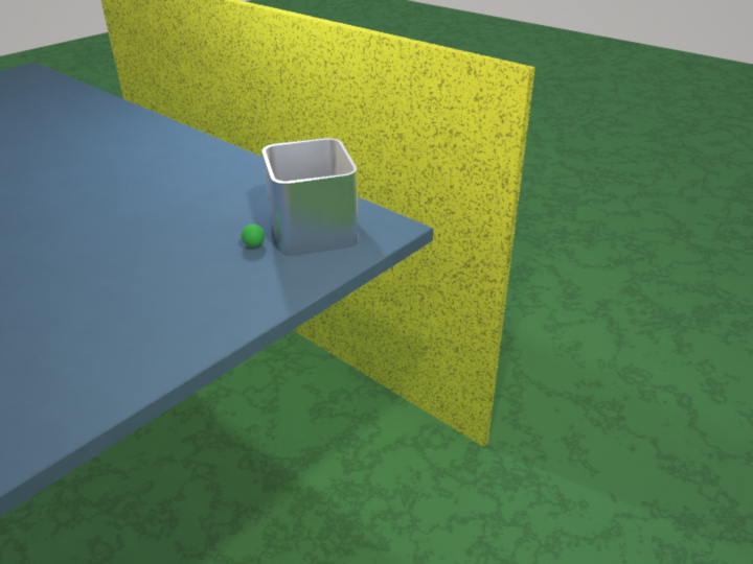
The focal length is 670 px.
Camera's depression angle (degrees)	35
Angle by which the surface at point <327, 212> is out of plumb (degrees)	0
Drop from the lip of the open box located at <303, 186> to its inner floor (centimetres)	13.2
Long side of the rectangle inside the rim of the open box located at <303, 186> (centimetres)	14.8
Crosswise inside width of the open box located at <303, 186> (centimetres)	13.1
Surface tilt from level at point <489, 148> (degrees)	90
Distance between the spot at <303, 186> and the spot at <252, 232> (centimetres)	13.2
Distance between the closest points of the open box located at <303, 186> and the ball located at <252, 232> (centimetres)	1.9
